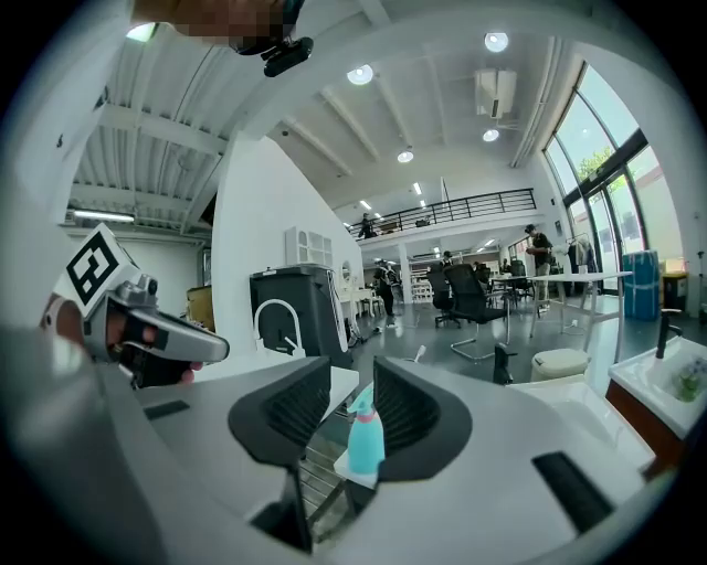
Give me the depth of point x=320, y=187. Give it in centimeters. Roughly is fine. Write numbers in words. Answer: six hundred centimetres
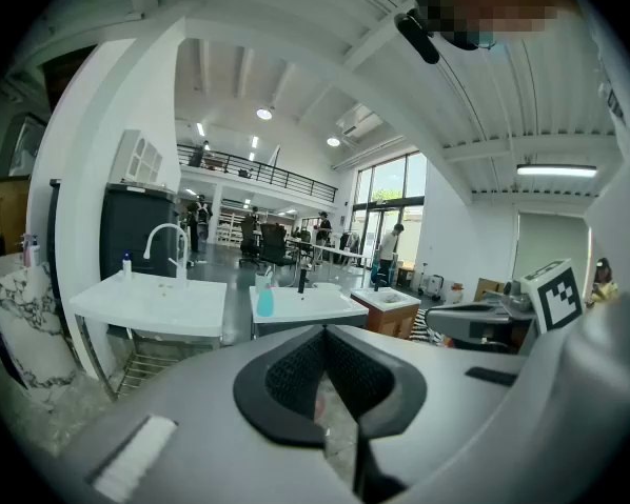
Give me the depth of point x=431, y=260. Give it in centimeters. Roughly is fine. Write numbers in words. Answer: three hundred thirty-four centimetres
